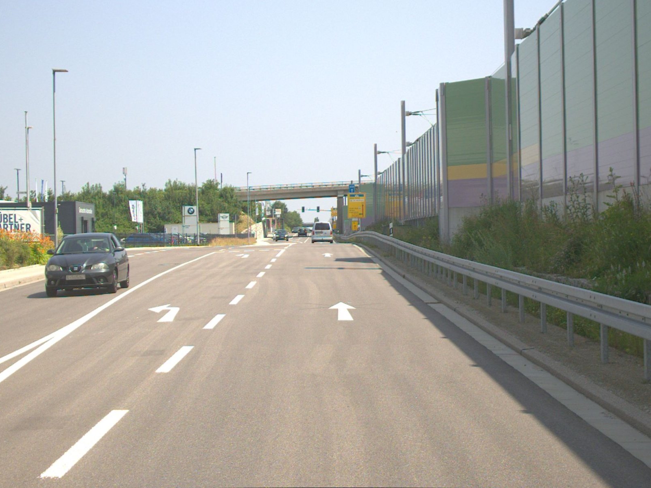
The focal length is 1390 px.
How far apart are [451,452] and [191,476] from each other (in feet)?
6.20

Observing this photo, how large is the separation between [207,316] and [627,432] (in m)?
13.5

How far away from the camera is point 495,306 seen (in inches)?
982

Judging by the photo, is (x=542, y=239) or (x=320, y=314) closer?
(x=320, y=314)

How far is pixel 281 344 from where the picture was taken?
18.0m

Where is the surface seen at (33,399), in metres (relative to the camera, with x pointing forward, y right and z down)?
(12.55, -2.62, 1.39)

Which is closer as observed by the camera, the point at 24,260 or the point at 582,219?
the point at 582,219

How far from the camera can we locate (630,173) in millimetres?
27456

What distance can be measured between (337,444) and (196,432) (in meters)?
1.15

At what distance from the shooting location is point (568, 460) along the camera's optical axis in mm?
9377

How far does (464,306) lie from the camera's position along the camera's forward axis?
25.2m

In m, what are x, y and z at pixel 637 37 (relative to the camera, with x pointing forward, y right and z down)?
(26.61, 5.96, -3.92)

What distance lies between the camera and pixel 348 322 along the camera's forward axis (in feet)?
70.6

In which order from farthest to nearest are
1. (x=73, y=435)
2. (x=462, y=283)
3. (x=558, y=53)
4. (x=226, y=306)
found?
(x=558, y=53) → (x=462, y=283) → (x=226, y=306) → (x=73, y=435)

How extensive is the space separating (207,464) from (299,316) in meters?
13.9

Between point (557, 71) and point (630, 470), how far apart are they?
91.9ft

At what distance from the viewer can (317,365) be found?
1530 cm

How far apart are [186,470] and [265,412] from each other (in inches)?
103

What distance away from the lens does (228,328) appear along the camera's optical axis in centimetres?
2053

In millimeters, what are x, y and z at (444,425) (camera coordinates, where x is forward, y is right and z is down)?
(10831, 926, 1397)

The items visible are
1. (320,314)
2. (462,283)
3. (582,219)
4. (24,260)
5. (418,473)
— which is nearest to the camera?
(418,473)

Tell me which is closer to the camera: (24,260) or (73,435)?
(73,435)

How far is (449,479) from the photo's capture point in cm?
859
